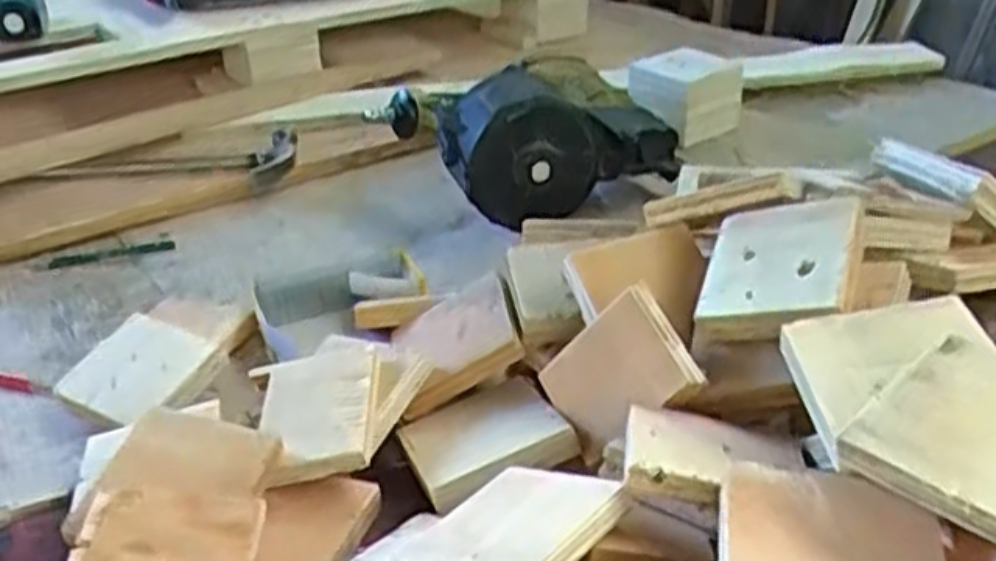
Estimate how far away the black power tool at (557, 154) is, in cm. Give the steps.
Edge pixels: (463, 194), (664, 121)
Physical size across the line of sight: about 20.3 cm
Apparent size = sqrt((664 - 463)^2 + (194 - 121)^2) = 214 px
Focal length: about 990 px
Depth = focal length * physical size / apparent size = 990 * 20.3 / 214 = 93.9 cm
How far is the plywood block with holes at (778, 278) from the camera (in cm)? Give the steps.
Edge pixels: (706, 270), (857, 269)
Physical size across the line of sight: about 8.7 cm
Apparent size = sqrt((857 - 706)^2 + (270 - 269)^2) = 151 px
Depth = focal length * physical size / apparent size = 990 * 8.7 / 151 = 57.0 cm
